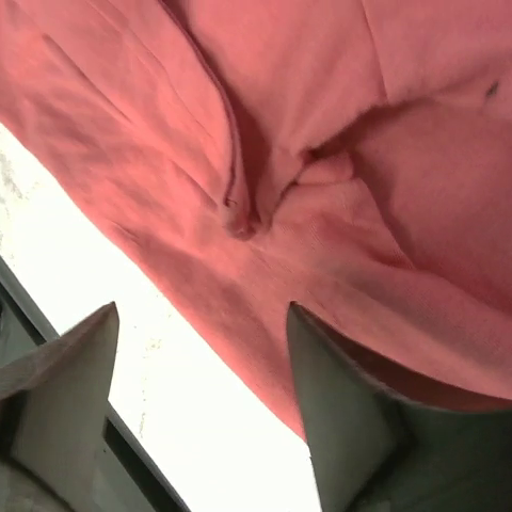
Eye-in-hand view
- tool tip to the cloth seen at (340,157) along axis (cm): 3.5
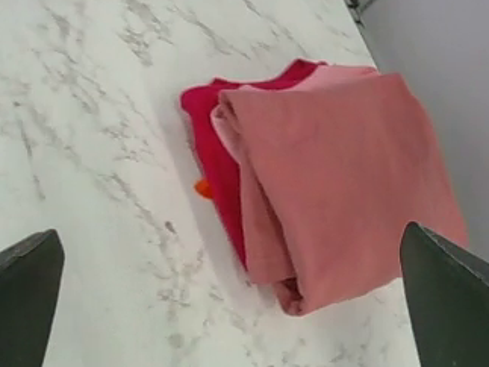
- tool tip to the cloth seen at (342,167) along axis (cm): 28.5
